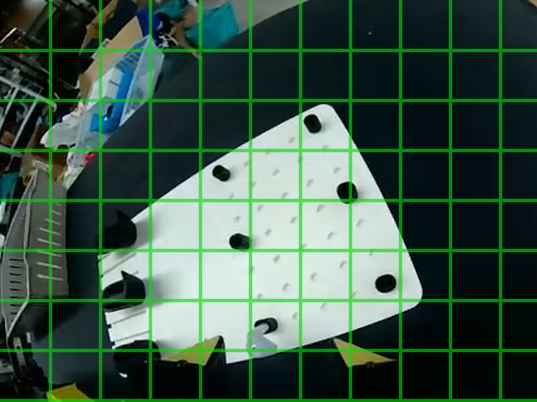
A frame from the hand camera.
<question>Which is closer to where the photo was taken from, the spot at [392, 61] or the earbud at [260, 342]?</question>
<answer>The earbud at [260, 342]</answer>
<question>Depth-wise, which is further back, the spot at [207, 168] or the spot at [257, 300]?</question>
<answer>The spot at [207, 168]</answer>
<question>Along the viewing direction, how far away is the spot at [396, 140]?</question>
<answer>Approximately 17.1 cm</answer>
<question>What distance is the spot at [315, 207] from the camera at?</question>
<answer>Approximately 17.4 cm</answer>
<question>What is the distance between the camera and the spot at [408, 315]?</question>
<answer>Approximately 13.4 cm</answer>
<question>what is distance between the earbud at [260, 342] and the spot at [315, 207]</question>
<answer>Approximately 9.3 cm</answer>
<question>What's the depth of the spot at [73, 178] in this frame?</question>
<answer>Approximately 63.9 cm</answer>
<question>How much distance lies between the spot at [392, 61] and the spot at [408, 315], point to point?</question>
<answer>Approximately 20.4 cm</answer>
